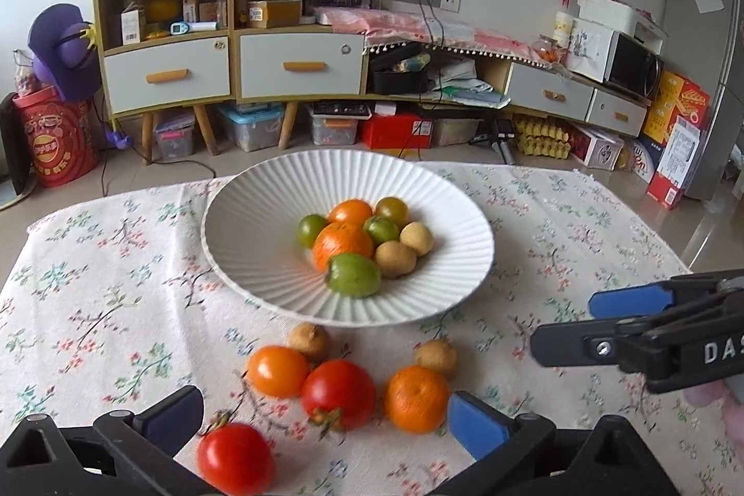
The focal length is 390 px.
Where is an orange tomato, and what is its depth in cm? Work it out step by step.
Position in the image: (277, 370)
Endpoints: (265, 396), (287, 347)
Size in pixels = sqrt((287 - 265)**2 + (396 - 347)**2) = 54 px
True size ~ 3.0 cm
Distance from the camera = focal length * true size / size in pixels = 390 * 3.0 / 54 = 21.7 cm
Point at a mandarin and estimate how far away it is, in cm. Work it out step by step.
Position in the image: (416, 397)
Endpoints: (409, 432), (423, 366)
Size in pixels = sqrt((423 - 409)**2 + (432 - 366)**2) = 67 px
True size ~ 3.5 cm
Distance from the camera = focal length * true size / size in pixels = 390 * 3.5 / 67 = 20.4 cm
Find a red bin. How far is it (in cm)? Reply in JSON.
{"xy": [55, 138], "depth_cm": 90.4}
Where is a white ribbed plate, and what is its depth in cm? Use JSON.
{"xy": [254, 238], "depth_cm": 27.6}
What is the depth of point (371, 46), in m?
0.935
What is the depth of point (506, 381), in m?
0.223
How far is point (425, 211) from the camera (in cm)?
30.5
